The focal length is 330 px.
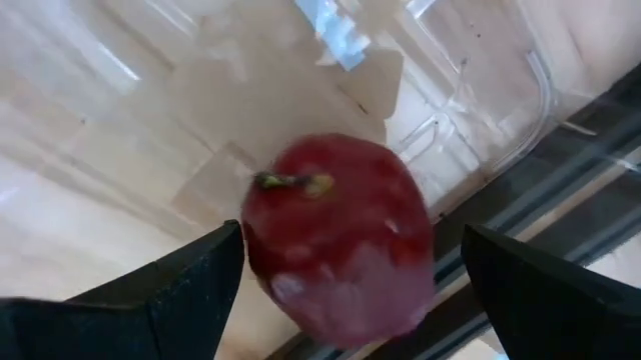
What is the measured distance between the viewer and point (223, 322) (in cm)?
9.1

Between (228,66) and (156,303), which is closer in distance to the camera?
(156,303)

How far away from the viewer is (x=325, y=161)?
111 millimetres

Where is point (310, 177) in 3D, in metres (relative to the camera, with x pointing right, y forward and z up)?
(-0.005, 0.106, 0.001)

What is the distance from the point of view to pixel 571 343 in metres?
0.066

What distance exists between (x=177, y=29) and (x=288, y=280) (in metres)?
0.101

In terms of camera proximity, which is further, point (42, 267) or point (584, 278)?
point (42, 267)

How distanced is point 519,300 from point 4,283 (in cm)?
24.2

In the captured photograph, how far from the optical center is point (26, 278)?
0.173 meters

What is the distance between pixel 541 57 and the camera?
0.494ft

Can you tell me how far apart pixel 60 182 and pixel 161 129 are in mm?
54

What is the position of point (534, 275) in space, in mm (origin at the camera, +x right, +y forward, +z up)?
(48, 75, -22)

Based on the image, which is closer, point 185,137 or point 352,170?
point 352,170

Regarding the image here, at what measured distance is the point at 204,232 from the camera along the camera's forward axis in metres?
0.172

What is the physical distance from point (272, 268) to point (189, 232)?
9.0cm

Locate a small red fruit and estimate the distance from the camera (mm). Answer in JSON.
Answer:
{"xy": [336, 235], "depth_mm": 98}

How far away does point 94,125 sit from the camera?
0.449 feet

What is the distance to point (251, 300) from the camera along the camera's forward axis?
21.1 cm
